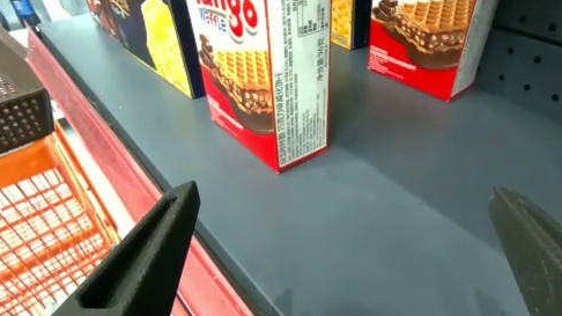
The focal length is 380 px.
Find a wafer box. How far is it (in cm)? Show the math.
Position in the image: (428, 31)
Edge pixels: (370, 49), (481, 49)
Size in pixels = 481 - 370 = 111 px
Actual size ≈ 10.0 cm
Distance = focal length · actual size / size in pixels = 380 · 10.0 / 111 = 34.2 cm
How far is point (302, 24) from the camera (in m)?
0.201
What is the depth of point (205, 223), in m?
0.237
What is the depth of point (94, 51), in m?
0.412
